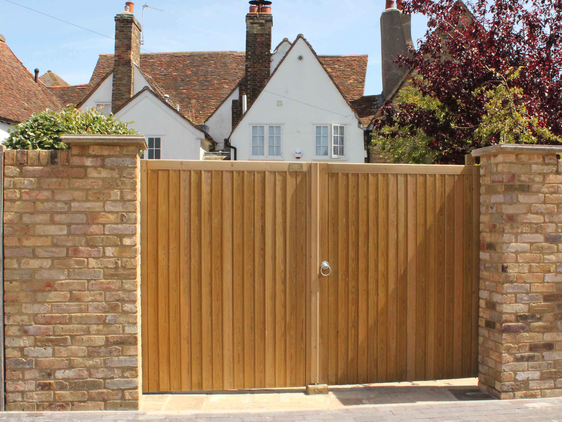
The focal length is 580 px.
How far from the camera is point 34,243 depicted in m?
5.35

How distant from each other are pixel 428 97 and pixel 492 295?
5513 mm

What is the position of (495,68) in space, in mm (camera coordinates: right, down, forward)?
(3556, -2356, 9674)

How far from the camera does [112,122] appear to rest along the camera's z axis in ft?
22.8

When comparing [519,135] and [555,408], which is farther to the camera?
[519,135]

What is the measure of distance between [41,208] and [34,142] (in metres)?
1.29

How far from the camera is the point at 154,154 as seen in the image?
68.6 feet

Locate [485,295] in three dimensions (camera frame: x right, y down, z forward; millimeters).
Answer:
(2104, 866, 5926)

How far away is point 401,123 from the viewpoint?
10.6m

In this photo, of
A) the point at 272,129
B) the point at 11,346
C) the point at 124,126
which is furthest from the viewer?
the point at 272,129

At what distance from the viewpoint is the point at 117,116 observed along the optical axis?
21763 mm

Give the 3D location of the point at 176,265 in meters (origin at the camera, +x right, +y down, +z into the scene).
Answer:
(-1.01, 0.53, 5.69)

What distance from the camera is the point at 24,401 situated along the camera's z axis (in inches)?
209

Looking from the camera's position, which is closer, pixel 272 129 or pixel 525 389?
pixel 525 389

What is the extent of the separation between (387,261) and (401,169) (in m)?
0.96

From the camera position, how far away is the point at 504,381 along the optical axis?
5.60m

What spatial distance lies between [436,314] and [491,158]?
1.70 m

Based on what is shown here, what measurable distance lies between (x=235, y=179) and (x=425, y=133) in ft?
17.9

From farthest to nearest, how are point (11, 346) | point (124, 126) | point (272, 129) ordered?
1. point (272, 129)
2. point (124, 126)
3. point (11, 346)

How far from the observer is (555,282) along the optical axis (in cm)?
572

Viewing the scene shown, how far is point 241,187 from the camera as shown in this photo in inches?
228

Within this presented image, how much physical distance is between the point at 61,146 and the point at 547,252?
17.2ft

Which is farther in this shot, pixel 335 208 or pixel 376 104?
pixel 376 104
